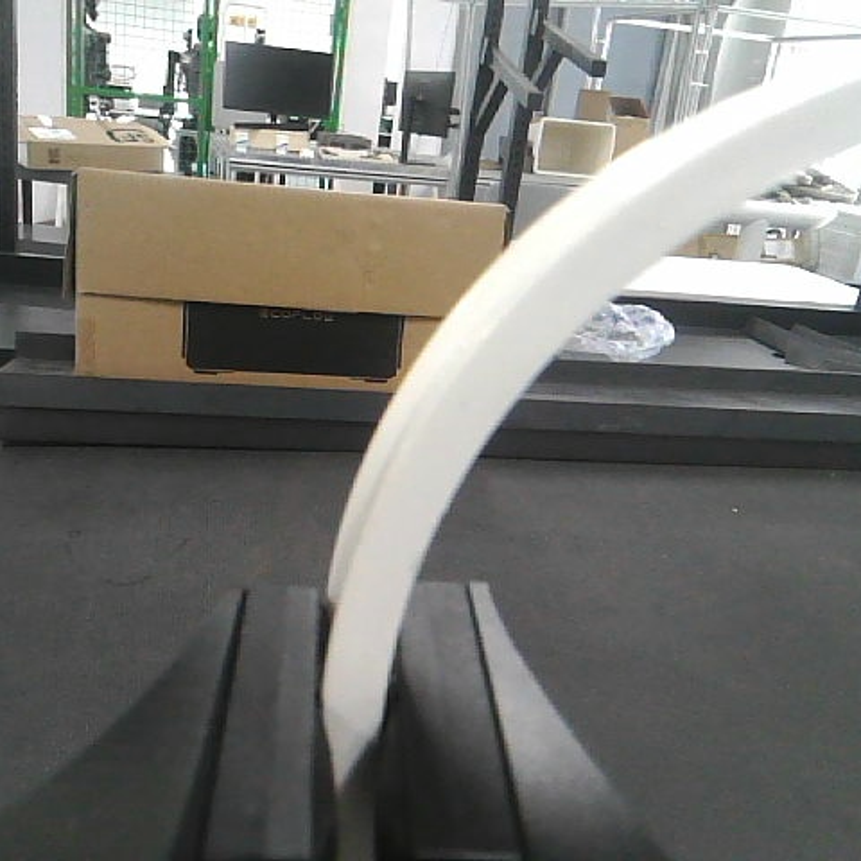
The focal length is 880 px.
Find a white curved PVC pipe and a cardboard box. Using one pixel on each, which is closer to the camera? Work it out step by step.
White curved PVC pipe: at (714, 160), depth ≈ 8.1 cm
Cardboard box: at (208, 278), depth ≈ 94.3 cm
Depths: 8.1 < 94.3
Closer: white curved PVC pipe
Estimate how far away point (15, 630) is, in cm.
65.5
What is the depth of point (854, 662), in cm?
71.8
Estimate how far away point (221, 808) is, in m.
0.069
